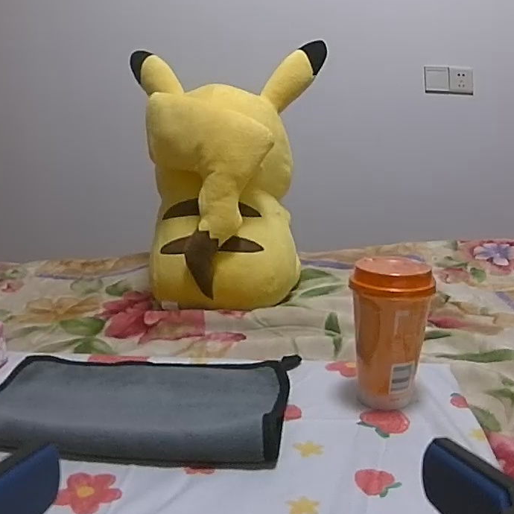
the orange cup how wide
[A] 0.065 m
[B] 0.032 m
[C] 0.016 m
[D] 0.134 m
A
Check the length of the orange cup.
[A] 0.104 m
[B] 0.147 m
B
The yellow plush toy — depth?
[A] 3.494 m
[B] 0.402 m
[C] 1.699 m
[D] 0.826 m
D
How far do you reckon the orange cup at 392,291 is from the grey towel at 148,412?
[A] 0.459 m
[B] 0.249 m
B
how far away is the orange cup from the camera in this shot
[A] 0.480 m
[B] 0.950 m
A
